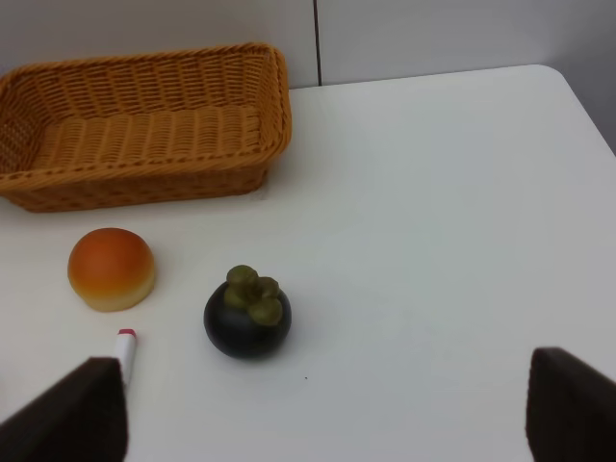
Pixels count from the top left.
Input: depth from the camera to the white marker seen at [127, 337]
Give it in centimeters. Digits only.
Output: 45.6
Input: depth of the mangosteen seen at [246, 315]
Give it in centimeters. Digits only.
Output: 40.8
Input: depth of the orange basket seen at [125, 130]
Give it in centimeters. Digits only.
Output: 67.1
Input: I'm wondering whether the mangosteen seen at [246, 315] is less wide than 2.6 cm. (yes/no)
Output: no
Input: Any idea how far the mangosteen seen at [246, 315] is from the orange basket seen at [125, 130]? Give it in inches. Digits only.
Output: 14.1
